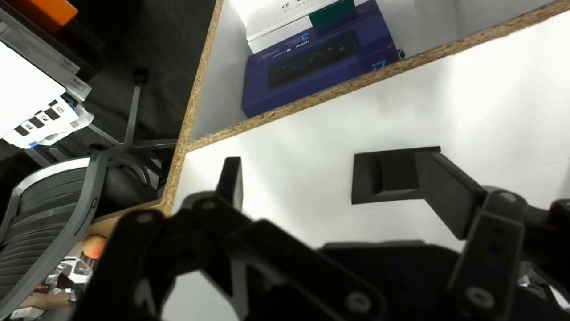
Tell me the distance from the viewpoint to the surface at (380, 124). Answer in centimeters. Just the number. 23.2
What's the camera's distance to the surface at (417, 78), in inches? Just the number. 8.1
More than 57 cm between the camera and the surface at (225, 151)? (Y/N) N
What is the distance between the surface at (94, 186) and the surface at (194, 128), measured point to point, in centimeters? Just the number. 100.0
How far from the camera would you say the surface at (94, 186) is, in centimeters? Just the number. 108.9
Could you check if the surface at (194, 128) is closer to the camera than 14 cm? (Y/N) N
